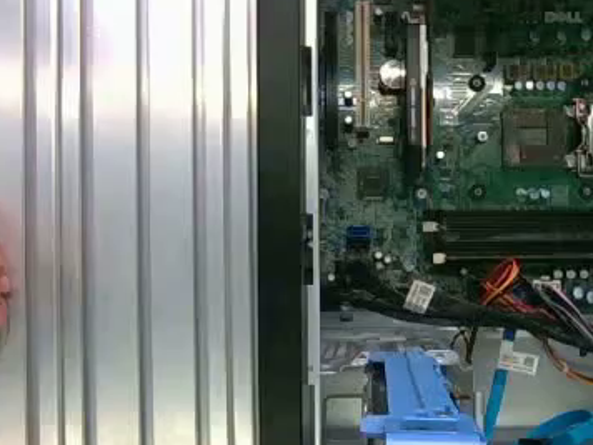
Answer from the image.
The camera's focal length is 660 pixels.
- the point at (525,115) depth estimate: 44 cm
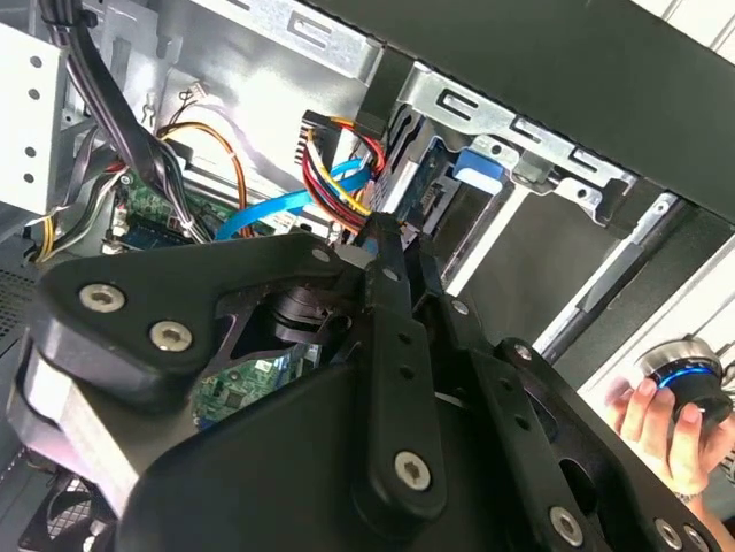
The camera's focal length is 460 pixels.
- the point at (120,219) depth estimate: 31 cm
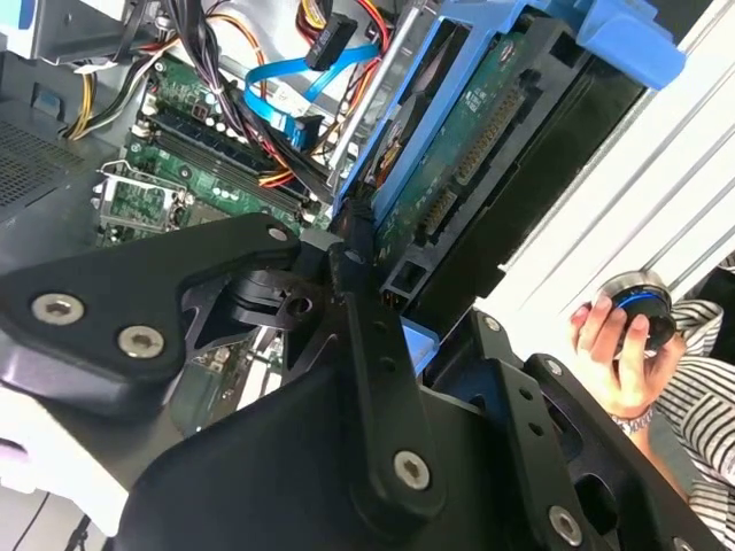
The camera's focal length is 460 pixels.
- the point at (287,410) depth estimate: 7 cm
